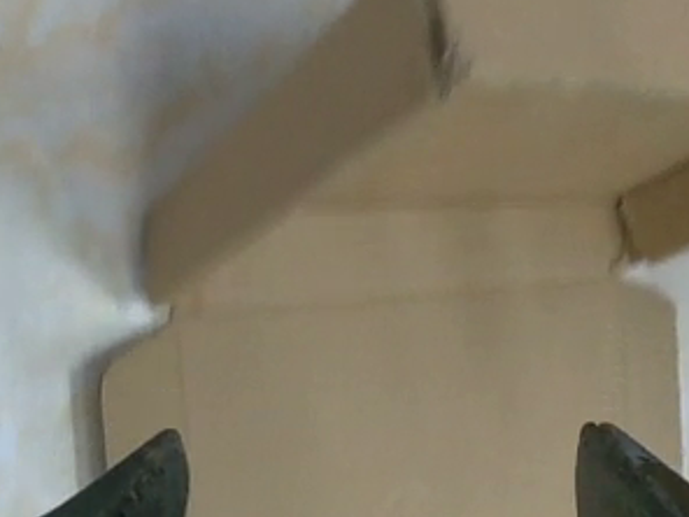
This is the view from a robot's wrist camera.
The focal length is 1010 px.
From the lens, the point at (555, 390) is about 37.5 cm away.
The depth gap between the point at (82, 427) and the farther point at (380, 301) is 5.5 cm.
The front-to-back separation from the point at (585, 33) back to the point at (366, 257) is 12.7 cm.
